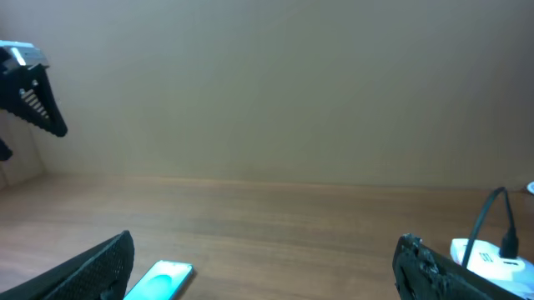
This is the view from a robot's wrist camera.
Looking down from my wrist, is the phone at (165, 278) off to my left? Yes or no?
Yes

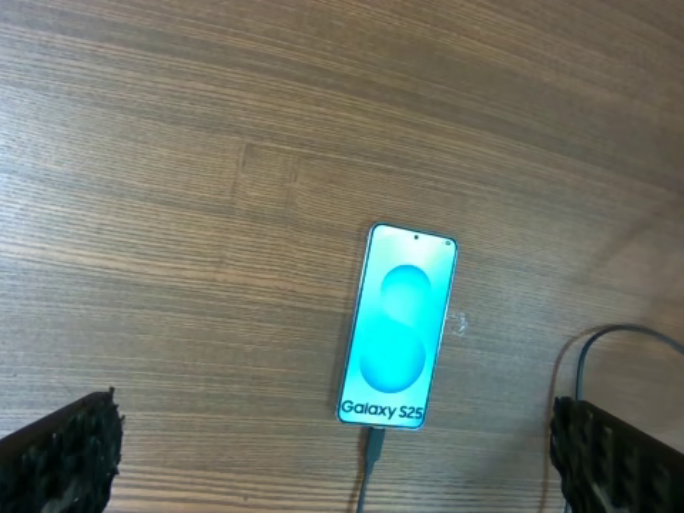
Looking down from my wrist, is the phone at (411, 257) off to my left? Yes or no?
No

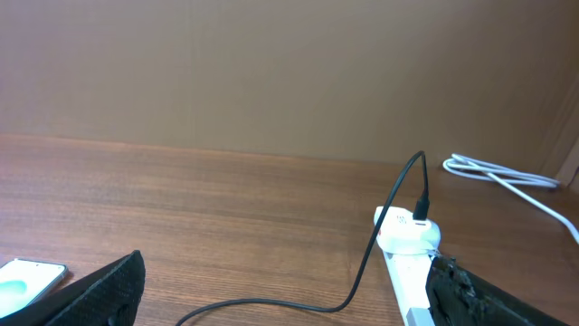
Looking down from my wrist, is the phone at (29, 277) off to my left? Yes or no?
Yes

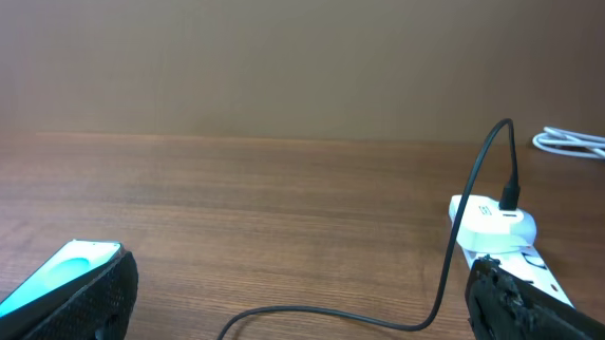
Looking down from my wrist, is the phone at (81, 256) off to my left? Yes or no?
Yes

